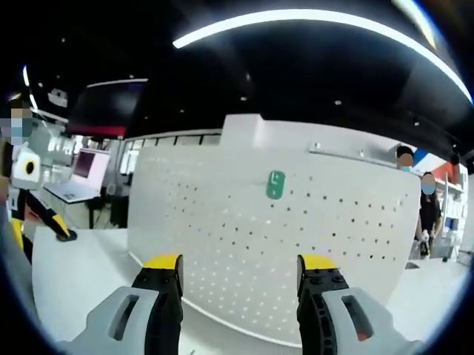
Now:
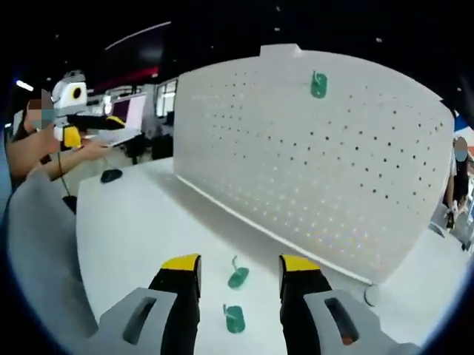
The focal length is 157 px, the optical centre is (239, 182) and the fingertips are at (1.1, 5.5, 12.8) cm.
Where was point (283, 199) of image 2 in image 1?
[239, 286]
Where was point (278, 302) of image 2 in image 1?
out of view
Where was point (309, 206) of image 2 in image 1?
[268, 292]
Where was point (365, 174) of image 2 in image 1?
[328, 255]
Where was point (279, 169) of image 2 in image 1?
[235, 258]
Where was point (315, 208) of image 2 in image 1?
[274, 293]
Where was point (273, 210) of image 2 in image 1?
[229, 295]
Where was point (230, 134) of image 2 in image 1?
[184, 222]
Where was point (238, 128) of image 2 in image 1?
[192, 215]
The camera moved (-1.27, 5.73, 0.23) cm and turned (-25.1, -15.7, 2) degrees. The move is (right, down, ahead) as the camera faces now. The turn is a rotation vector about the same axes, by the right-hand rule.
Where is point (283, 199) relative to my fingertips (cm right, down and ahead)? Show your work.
In image 1: (239, 286)
Lens distortion: too large to triangulate
Estimated depth: about 29.2 cm
Right of the camera: about 8.4 cm
Down from the camera: about 3.2 cm
From the fingertips = (right, down, depth) - fingertips = (8.4, 3.2, 29.2) - (1.1, 5.5, 12.8) = (7.3, -2.3, 16.4) cm
If I closed now, would that point be between the fingertips? no
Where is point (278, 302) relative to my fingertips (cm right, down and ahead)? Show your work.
In image 1: out of view, so can't triangulate
Estimated depth: about 18.6 cm
Right of the camera: about 6.1 cm
Down from the camera: about 18.6 cm
From the fingertips = (right, down, depth) - fingertips = (6.1, 18.6, 18.6) - (1.1, 5.5, 12.8) = (5.0, 13.1, 5.8) cm
If I closed now, would that point be between the fingertips? no
